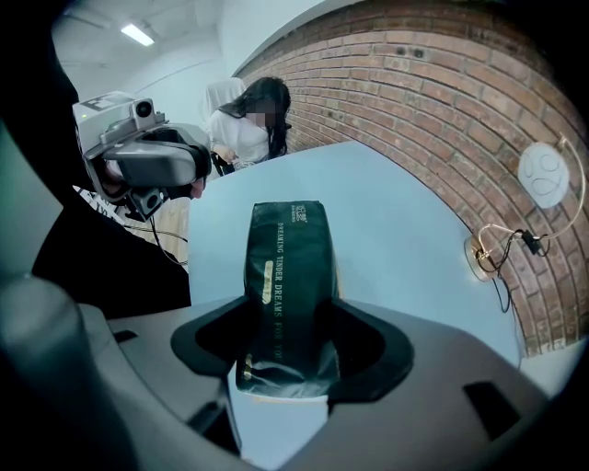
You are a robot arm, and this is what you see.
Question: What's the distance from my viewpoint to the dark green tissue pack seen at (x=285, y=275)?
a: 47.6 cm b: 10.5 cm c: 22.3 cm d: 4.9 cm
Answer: b

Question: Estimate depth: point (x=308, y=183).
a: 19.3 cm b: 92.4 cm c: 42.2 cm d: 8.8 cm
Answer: c

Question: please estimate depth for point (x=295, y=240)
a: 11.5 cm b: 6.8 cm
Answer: a

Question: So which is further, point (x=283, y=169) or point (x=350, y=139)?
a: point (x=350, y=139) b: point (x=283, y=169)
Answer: a

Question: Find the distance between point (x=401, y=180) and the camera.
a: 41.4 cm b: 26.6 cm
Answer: a

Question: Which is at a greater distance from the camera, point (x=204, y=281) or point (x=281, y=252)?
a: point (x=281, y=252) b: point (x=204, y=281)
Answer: b

